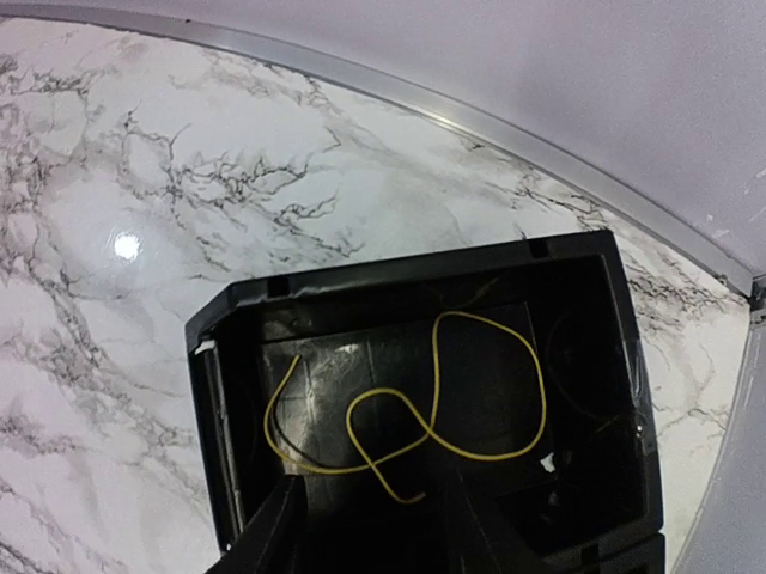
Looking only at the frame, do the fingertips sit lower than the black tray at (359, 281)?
Yep.

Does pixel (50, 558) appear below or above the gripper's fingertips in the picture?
In the picture, pixel (50, 558) is below the gripper's fingertips.

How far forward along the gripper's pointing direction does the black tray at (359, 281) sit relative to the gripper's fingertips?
59 mm along the approach axis.

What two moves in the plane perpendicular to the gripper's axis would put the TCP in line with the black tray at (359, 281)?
You'd move 5 mm to the left and 30 mm up.

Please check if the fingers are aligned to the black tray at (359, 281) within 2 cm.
Nope.

